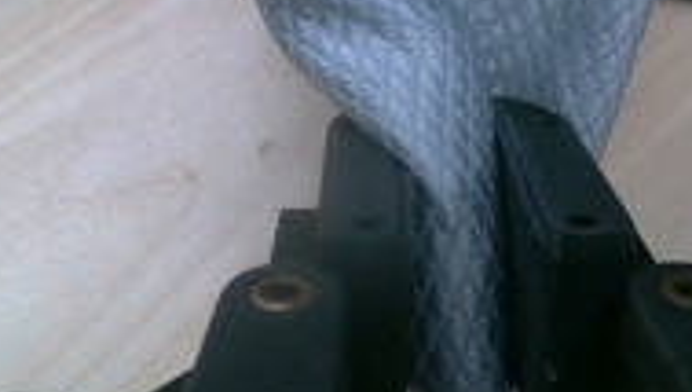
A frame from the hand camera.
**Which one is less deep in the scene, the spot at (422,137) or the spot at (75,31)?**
The spot at (422,137).

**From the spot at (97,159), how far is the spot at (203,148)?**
0.8 inches.

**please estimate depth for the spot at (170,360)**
5.7 inches.

